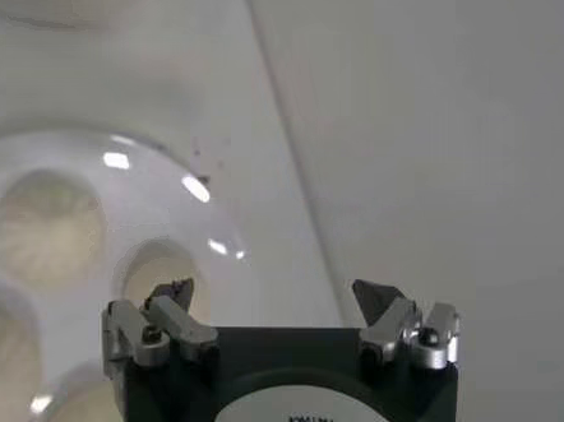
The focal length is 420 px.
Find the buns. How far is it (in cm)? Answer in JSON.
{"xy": [45, 225], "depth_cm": 29.5}
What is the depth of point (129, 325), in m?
0.155
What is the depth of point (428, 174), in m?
0.439
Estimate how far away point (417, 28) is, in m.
0.421
